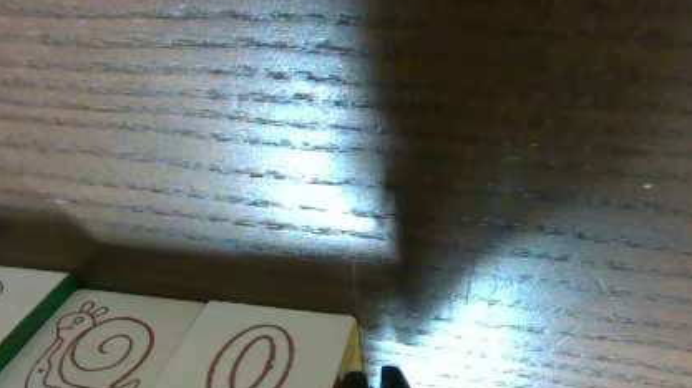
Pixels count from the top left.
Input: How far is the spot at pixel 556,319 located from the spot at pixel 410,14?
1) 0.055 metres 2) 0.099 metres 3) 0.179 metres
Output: 1
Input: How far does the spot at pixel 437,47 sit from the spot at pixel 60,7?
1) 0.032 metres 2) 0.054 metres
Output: 2
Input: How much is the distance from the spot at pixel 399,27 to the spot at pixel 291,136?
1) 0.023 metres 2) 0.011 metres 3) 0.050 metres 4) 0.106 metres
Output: 1
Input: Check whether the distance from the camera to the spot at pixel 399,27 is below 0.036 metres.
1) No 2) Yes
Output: 1
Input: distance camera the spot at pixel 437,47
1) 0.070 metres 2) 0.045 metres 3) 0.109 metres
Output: 1
